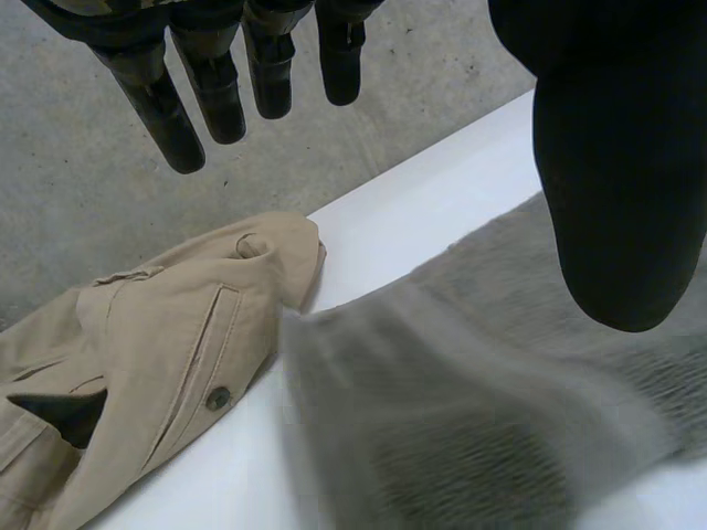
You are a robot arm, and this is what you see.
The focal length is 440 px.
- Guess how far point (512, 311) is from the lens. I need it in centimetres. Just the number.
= 23
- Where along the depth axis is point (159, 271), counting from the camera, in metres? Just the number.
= 0.28
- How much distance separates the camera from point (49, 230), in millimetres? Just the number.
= 571
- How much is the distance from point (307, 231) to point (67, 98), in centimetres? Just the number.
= 38
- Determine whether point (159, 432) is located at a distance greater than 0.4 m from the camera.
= no
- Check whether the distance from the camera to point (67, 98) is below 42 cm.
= no
